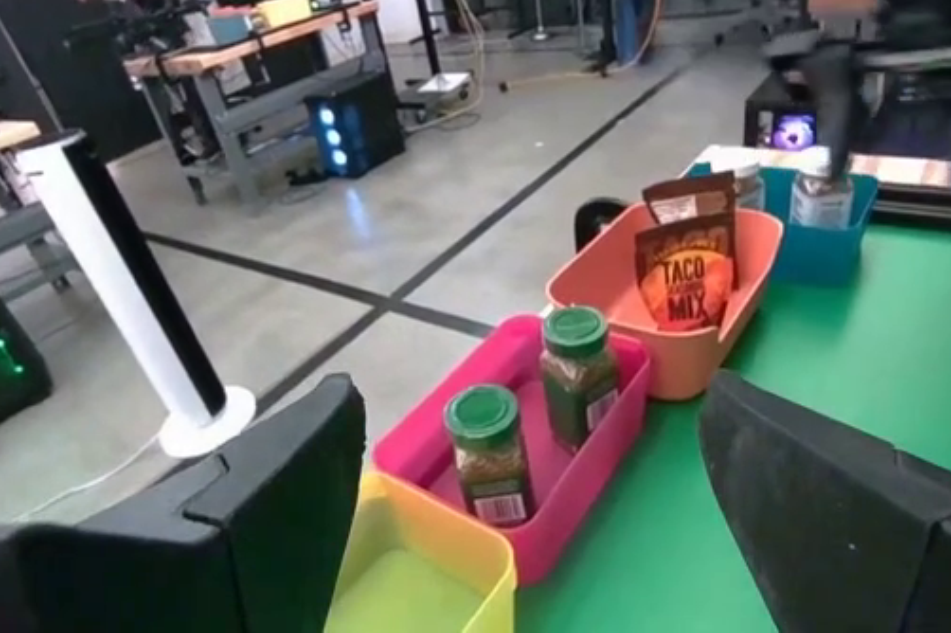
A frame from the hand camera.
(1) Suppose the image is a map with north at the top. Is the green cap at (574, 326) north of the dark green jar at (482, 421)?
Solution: Yes
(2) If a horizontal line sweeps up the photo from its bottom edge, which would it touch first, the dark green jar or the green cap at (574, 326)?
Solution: The dark green jar
